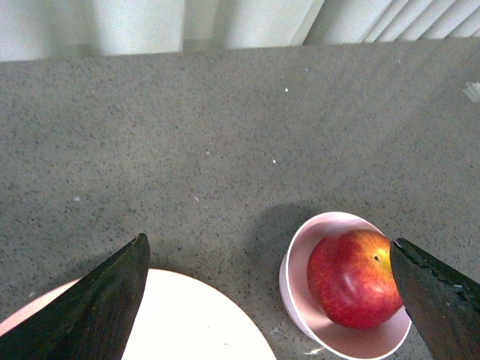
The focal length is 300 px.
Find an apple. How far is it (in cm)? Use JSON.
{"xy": [350, 281], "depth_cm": 22.6}
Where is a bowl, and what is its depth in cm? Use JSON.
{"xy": [377, 343], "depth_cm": 23.2}
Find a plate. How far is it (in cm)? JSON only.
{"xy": [185, 320], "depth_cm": 23.5}
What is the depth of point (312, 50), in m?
0.470
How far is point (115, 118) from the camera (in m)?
0.320
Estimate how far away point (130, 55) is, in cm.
37.3
